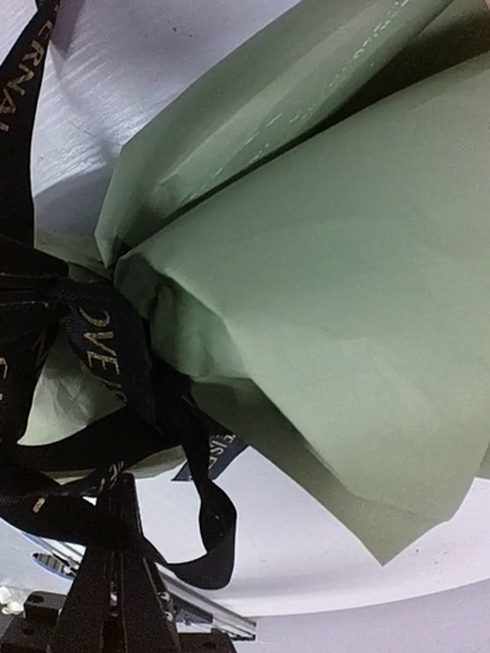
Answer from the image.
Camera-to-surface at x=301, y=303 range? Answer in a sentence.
That's 7.5 cm.
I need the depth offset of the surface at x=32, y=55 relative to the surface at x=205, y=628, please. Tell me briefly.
Something like -41.7 cm.
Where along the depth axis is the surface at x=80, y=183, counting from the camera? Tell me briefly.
Roughly 15.5 cm from the viewpoint.
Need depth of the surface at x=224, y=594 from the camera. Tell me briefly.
45.4 cm from the camera.
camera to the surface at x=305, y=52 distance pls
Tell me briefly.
About 7.0 cm from the camera.
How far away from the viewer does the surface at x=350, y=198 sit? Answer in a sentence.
I'd estimate 6.9 cm.
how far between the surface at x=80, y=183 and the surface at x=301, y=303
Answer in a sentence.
I get 12.3 cm.
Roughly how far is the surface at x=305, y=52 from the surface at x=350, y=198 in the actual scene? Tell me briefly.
3.3 cm
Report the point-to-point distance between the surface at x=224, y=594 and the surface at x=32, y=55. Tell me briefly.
Around 54.6 cm.
